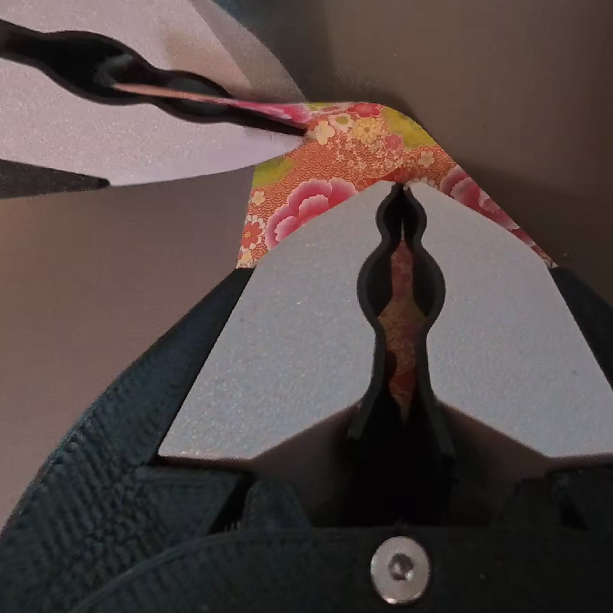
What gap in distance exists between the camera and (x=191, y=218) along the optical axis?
181 millimetres

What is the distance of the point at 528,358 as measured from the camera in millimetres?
74

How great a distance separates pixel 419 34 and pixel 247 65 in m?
0.056

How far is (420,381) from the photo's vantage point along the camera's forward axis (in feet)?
0.245

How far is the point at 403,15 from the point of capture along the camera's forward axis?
0.149 meters

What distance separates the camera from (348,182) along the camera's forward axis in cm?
14.8

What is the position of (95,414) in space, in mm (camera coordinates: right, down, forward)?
(-28, 14, 79)

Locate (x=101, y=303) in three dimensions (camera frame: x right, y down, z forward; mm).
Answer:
(-69, -3, 196)

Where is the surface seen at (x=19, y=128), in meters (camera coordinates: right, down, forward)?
(-0.073, -0.048, 0.142)

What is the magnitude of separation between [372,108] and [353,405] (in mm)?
105

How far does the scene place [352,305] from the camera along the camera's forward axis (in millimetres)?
87

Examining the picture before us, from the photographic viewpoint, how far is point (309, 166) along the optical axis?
0.154 metres

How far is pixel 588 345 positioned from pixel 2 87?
0.149 metres

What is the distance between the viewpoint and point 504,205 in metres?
0.127

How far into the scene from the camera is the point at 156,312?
0.601ft
